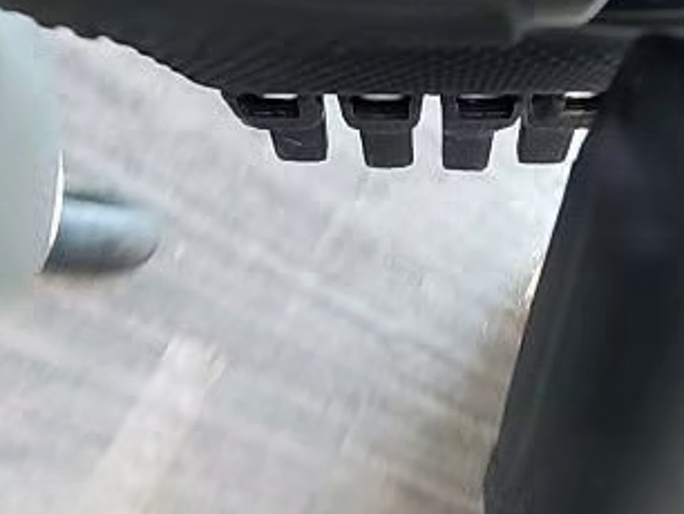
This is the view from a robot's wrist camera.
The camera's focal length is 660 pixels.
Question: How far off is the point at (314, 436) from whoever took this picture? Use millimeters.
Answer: roughly 723 millimeters

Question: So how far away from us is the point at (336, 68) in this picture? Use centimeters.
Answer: roughly 7.5 centimeters

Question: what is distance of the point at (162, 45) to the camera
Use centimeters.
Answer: roughly 6.9 centimeters

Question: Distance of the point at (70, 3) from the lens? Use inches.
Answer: roughly 2.3 inches

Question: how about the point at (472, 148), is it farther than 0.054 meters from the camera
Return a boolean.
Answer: true

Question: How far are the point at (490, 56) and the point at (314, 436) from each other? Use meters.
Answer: roughly 0.693 meters

